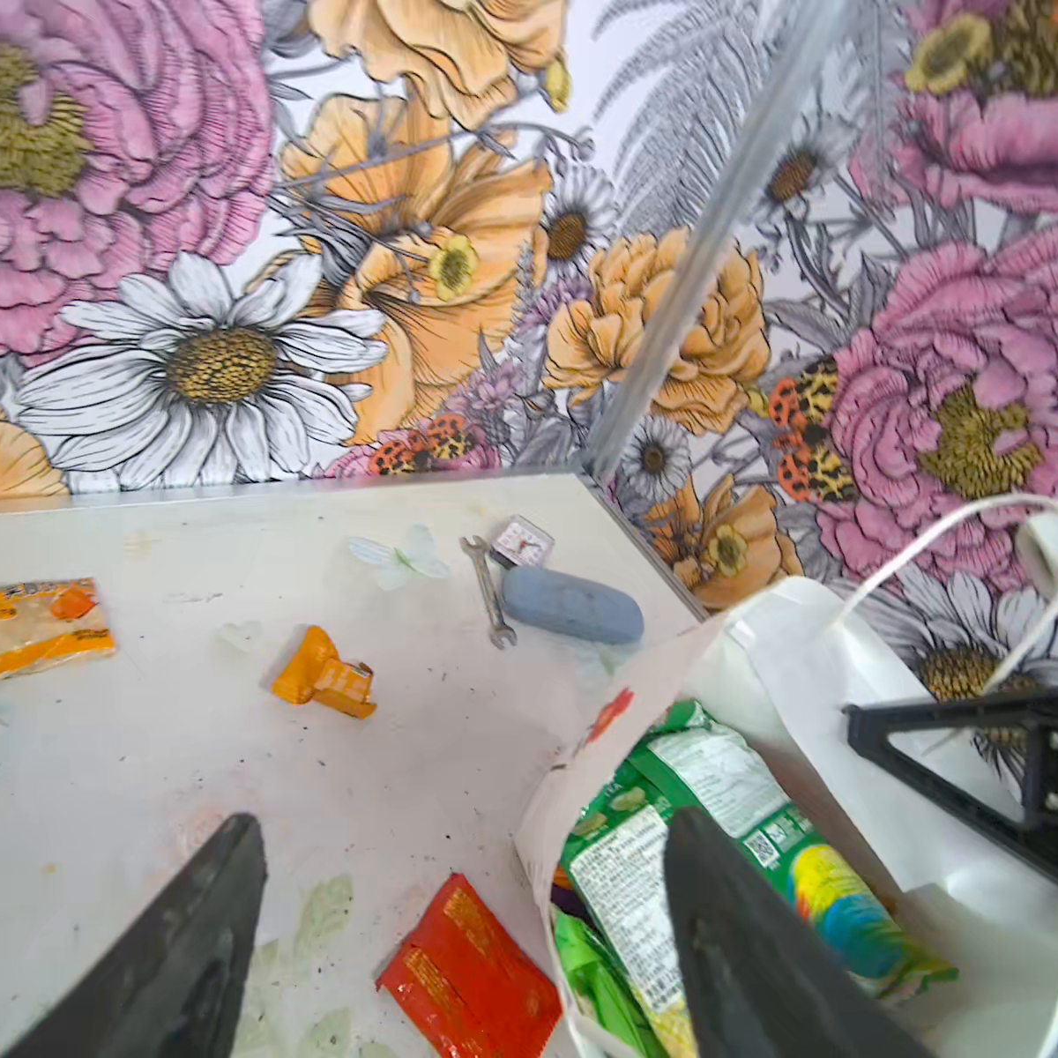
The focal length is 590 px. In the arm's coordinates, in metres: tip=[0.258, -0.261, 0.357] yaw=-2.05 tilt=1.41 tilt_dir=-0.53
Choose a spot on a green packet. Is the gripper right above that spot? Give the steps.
Green packet: at (693, 765)
Where the gripper would land: below the image
Gap right in the image ≈ 0.164 m
Gap up in the image ≈ 0.123 m
Image right, in the arm's axes = (cos(yaw), sin(yaw)) = (cos(-2.05), sin(-2.05)) = (-0.461, -0.887)
Image up, in the arm's axes = (-sin(yaw), cos(yaw)) = (0.887, -0.461)
Move = gap right * image right + gap up * image up = 0.164 * (-0.461, -0.887) + 0.123 * (0.887, -0.461) = (0.033, -0.202) m
New position = tip + move = (0.258, -0.261) + (0.033, -0.202) = (0.291, -0.463) m
Length of the move = sqrt(0.033^2 + (-0.202)^2) = 0.205 m
Lined up (within 0.02 m)? 0.205 >= 0.02, so no
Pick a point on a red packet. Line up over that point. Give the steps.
Red packet: at (475, 994)
Where the gripper would land: below the image
Gap right in the image ≈ 0.116 m
Gap up in the image ≈ 0.087 m
Image right, in the arm's axes = (cos(yaw), sin(yaw)) = (cos(-2.05), sin(-2.05)) = (-0.461, -0.887)
Image up, in the arm's axes = (-sin(yaw), cos(yaw)) = (0.887, -0.461)
Move = gap right * image right + gap up * image up = 0.116 * (-0.461, -0.887) + 0.087 * (0.887, -0.461) = (0.024, -0.143) m
New position = tip + move = (0.258, -0.261) + (0.024, -0.143) = (0.282, -0.404) m
Length of the move = sqrt(0.024^2 + (-0.143)^2) = 0.145 m
Already lined up (within 0.02 m)? 0.145 >= 0.02, so no
